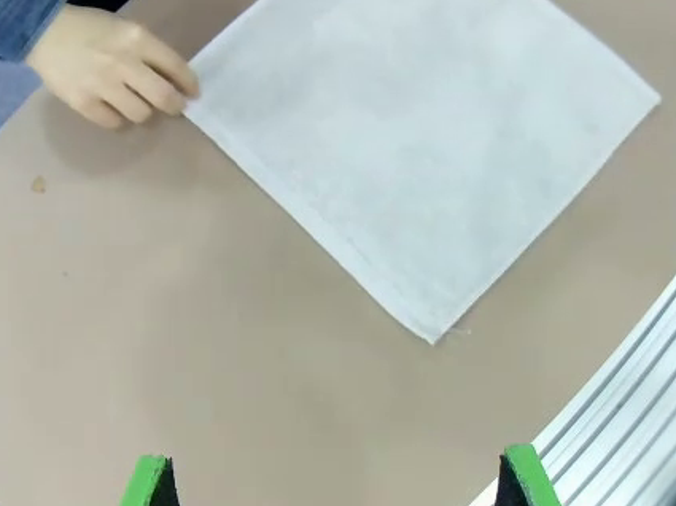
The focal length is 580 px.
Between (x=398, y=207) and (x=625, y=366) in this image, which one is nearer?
(x=398, y=207)

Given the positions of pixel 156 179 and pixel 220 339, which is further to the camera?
pixel 156 179

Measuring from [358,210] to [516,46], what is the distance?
0.226 metres

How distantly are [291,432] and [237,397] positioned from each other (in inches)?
2.15

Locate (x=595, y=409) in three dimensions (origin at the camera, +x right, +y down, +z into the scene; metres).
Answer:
(0.281, 0.166, 0.568)

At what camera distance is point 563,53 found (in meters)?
0.512

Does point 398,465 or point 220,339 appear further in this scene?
point 220,339

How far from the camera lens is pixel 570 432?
1.854ft

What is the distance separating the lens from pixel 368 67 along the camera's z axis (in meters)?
0.525

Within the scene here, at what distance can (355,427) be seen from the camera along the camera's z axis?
1.494 feet

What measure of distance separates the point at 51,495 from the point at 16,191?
308 millimetres

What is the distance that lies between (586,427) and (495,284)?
23.1cm

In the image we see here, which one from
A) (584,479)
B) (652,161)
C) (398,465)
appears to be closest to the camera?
(398,465)

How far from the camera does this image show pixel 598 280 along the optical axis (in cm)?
46.3

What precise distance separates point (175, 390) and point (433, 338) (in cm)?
22.5

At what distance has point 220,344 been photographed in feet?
1.578

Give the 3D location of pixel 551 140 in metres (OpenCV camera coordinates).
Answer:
(0.192, -0.104, 0.494)

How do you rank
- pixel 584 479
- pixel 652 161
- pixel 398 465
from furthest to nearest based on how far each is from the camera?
pixel 584 479
pixel 652 161
pixel 398 465

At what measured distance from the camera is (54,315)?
19.75 inches

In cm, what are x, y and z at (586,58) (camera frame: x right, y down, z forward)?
(24.1, -19.5, 51.0)

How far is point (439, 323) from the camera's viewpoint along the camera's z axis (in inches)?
18.42

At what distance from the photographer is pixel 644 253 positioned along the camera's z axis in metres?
0.464

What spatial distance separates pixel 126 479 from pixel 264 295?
208 mm
